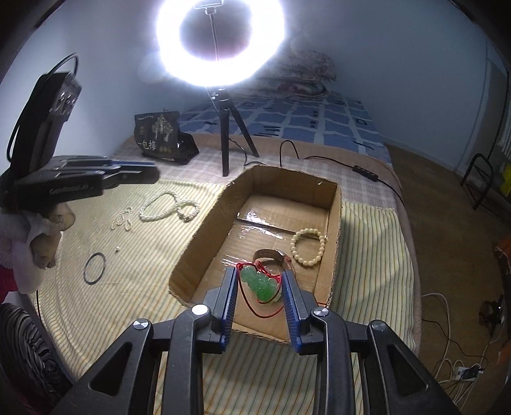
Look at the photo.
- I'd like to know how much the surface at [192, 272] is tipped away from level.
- Approximately 80°.
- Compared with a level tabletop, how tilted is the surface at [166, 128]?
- Approximately 71°.
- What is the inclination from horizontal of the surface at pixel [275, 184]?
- Approximately 81°.
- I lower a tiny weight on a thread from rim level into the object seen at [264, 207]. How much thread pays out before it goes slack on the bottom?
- Approximately 0.055 m.
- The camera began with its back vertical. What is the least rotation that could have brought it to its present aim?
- Approximately 44°.
